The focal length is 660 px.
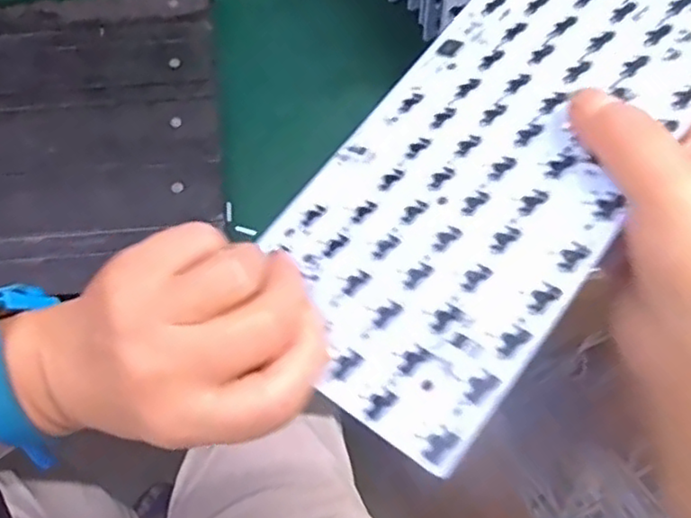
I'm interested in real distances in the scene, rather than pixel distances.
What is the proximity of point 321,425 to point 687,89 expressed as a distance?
45.7 cm

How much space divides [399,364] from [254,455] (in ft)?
1.330

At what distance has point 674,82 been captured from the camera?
26.4 cm

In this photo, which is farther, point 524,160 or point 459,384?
point 524,160

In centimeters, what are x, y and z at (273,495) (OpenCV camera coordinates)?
(-6.2, 20.2, 56.4)

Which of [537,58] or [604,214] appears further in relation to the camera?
[537,58]

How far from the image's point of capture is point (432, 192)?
269 millimetres

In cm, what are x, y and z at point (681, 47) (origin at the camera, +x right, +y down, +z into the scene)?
(13.3, -8.5, 27.2)

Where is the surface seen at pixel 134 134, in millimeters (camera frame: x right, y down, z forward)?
(-149, -87, 450)

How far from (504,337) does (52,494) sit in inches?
24.64

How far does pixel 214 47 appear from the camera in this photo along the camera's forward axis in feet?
1.594

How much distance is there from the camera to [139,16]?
48.9cm

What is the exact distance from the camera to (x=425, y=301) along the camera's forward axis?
0.243 m

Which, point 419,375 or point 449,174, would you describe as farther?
point 449,174

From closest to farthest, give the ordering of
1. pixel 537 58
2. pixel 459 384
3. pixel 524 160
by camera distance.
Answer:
pixel 459 384 → pixel 524 160 → pixel 537 58

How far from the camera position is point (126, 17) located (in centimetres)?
48.7

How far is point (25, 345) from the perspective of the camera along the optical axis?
0.265 m

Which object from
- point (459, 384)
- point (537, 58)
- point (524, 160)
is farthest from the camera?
point (537, 58)

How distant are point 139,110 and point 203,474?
0.340 m

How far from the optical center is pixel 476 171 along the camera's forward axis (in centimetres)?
26.8

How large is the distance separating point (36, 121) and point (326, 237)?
0.943 ft

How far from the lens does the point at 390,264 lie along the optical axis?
0.256 metres

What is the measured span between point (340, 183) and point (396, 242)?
4.3 cm
